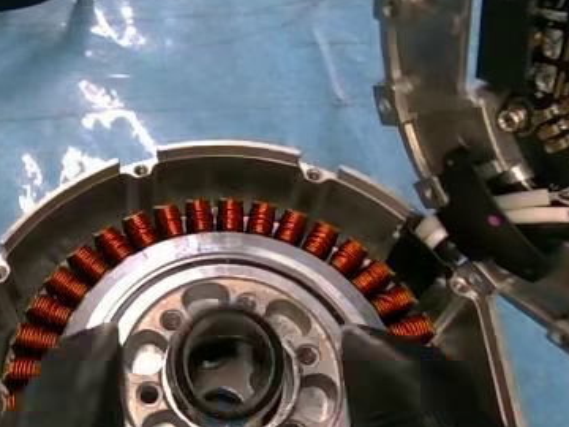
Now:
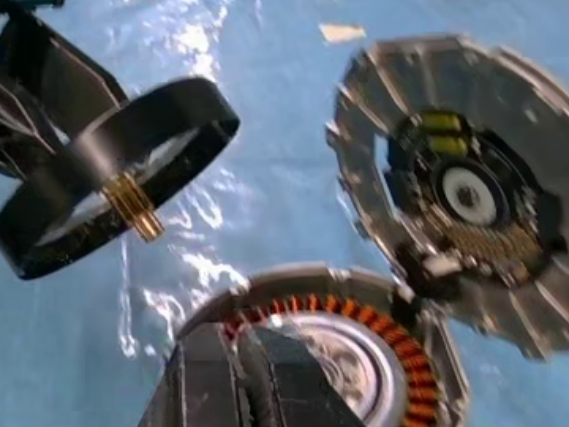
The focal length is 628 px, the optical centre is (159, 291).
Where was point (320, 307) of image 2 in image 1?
[272, 231]
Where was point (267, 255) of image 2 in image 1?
[195, 108]
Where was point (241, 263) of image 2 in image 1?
[151, 113]
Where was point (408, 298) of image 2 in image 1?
[433, 244]
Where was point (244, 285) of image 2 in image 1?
[149, 157]
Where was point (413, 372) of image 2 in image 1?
hidden
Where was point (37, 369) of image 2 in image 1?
out of view
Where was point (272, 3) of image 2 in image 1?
out of view
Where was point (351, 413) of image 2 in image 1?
on the gripper
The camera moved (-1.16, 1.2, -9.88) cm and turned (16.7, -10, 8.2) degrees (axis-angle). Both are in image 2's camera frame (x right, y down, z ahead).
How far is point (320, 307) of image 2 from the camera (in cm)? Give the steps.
Match in image 1: (272, 231)
Lens distortion: small
Corrected for the turn = (272, 231) rotated by (-16.7, 10, -8.2) degrees = (396, 392)
Disparity in y = 392 - 307 = 85 px
Pixels from centre = 392 - 291 = 101 px
Depth = (focal length * move down - pixels from centre * move ahead) / disparity = (628 * 1.2 - 101 * (-9.88)) / 85 = (753.6 - (-997.88)) / 85 = 1751.48 / 85 = 20.6 cm
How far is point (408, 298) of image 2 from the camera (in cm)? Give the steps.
Match in image 1: (433, 244)
Lens distortion: small
Corrected for the turn = (433, 244) rotated by (-16.7, 10, -8.2) degrees = (583, 381)
Disparity in x = 583 - 408 = 175 px
Pixels from centre = 583 - 159 = 424 px
Depth = (focal length * move right - pixels from centre * move ahead) / disparity = (628 * (-1.16) - 424 * (-9.88)) / 175 = (-728.48 - (-4189.12)) / 175 = 3460.64 / 175 = 19.8 cm
